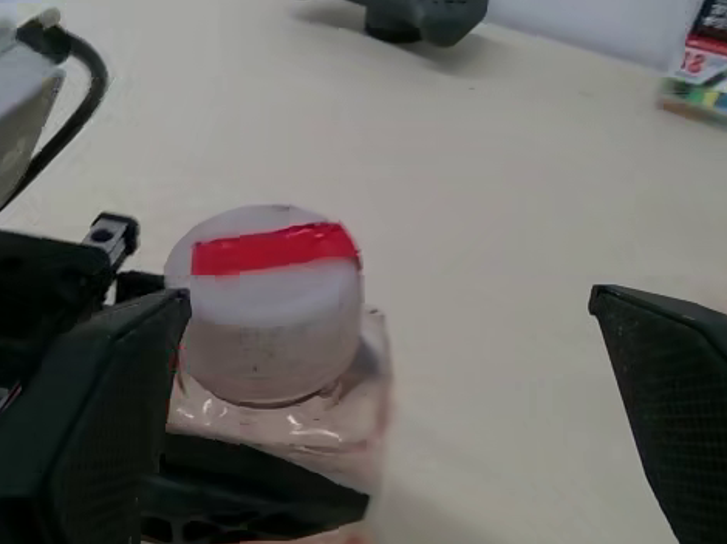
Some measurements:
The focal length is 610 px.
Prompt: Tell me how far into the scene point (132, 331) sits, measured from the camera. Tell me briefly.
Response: About 7.8 centimeters.

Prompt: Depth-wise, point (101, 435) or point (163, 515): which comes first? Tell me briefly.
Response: It's point (101, 435).

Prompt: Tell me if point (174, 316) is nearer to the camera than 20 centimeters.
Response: yes

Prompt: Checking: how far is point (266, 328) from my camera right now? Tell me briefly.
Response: Estimated at 11.5 centimeters.

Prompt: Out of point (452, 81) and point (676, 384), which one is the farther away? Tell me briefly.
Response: Point (452, 81) sits farther back.

